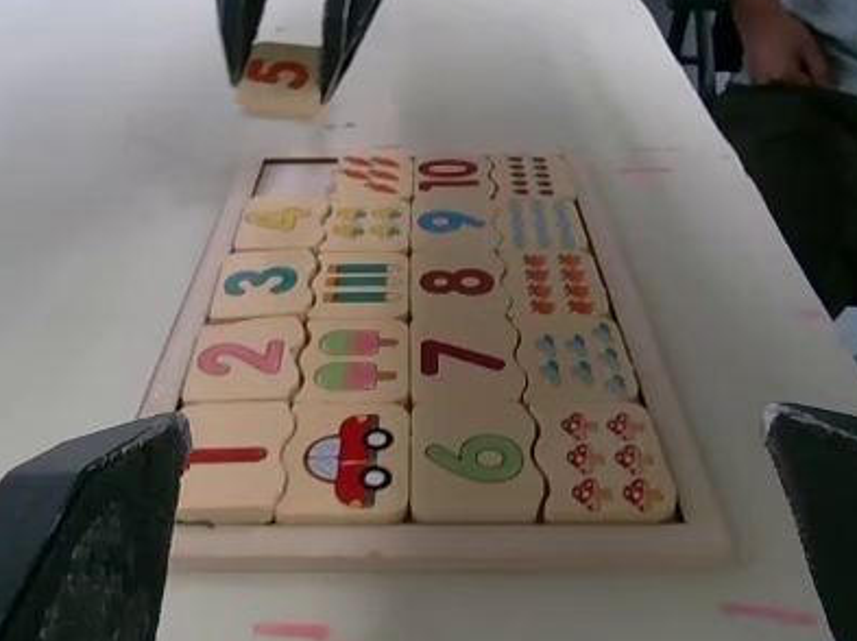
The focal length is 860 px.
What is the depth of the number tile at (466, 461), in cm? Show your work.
Real size ≈ 2.6 cm
Opposite edges: (415, 461), (533, 461)
Size in pixels = 533 − 415 = 118 px
Depth = focal length × real size / size in pixels = 860 × 2.6 / 118 = 18.9 cm
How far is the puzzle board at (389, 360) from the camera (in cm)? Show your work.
Real size ≈ 13.0 cm
Opposite edges: (160, 360), (661, 360)
Size in pixels = 661 − 160 = 501 px
Depth = focal length × real size / size in pixels = 860 × 13.0 / 501 = 22.3 cm
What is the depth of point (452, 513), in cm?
17.7
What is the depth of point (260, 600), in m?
0.16
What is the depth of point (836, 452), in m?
0.09
